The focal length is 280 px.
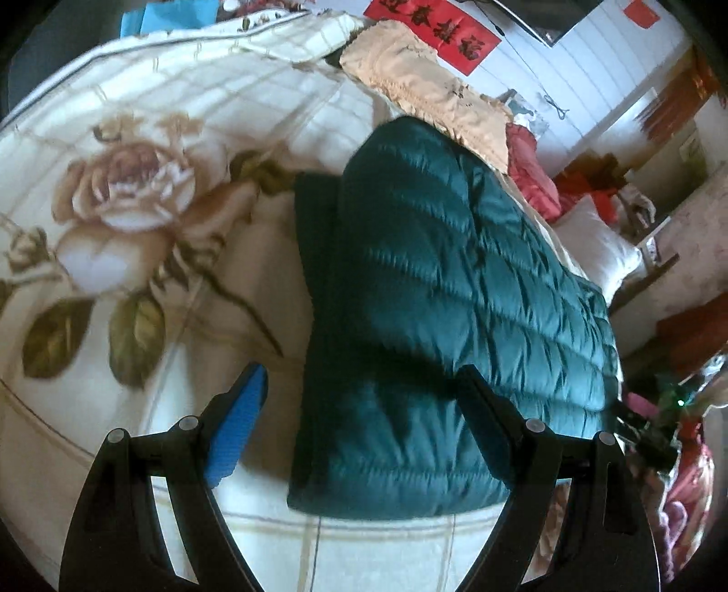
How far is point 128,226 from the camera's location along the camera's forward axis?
0.138 meters

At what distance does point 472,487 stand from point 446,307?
3.62 inches

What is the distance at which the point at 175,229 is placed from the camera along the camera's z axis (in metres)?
0.156

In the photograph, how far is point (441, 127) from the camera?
711mm

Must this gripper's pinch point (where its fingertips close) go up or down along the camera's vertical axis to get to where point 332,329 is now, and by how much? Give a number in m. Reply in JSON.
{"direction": "up", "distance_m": 0.022}

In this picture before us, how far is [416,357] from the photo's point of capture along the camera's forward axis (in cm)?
11.0

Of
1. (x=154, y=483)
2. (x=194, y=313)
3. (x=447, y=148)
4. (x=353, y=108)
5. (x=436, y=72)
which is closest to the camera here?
(x=154, y=483)

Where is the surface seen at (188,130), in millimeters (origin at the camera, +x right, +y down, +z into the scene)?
(-168, -163, 200)

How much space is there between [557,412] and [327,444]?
148mm

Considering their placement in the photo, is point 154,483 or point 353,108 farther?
point 353,108

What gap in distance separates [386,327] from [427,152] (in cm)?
11.5

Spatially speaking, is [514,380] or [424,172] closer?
[514,380]

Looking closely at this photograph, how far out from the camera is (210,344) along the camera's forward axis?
138 millimetres

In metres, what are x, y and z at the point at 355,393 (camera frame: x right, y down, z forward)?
(-0.002, 0.036, 0.101)

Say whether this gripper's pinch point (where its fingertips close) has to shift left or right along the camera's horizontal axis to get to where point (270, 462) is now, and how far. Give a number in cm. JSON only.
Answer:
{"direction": "left", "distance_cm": 4.7}

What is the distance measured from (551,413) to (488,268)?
0.101 meters

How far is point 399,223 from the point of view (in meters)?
0.128

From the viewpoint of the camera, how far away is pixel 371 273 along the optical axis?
11.7 cm

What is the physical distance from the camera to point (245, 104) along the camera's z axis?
0.258m

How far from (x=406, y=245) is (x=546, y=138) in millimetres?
1339

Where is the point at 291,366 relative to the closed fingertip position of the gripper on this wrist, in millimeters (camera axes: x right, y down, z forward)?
(-40, 5, 26)

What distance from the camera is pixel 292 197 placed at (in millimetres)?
219

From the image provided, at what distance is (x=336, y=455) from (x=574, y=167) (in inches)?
60.03

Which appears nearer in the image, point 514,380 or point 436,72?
point 514,380

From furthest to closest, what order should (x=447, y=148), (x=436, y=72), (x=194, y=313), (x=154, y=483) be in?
(x=436, y=72) > (x=447, y=148) > (x=194, y=313) > (x=154, y=483)

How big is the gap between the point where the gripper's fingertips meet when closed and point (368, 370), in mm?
26

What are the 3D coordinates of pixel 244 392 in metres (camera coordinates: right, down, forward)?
(-0.041, 0.033, 0.088)
